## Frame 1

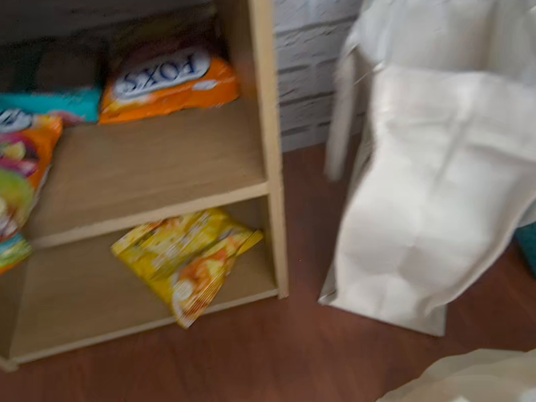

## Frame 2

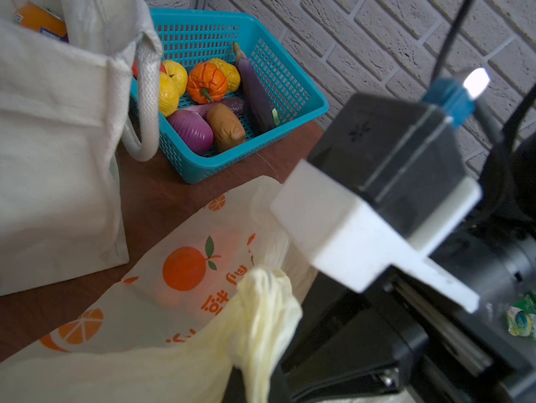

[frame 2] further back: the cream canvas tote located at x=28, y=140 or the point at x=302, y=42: The point at x=302, y=42
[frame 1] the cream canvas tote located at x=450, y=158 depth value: 239 millimetres
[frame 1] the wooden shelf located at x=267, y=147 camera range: 257 millimetres
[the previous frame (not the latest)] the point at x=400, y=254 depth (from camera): 297 millimetres
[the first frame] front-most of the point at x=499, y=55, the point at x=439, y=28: The point at x=499, y=55
